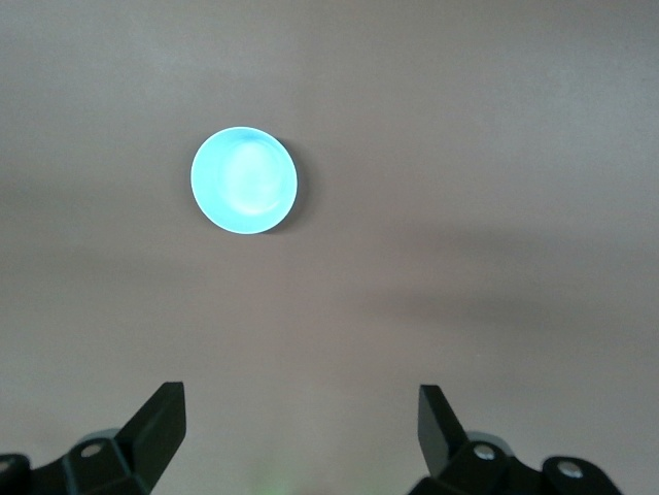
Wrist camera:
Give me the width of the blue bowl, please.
about 12.0 centimetres
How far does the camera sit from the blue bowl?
about 48.6 centimetres
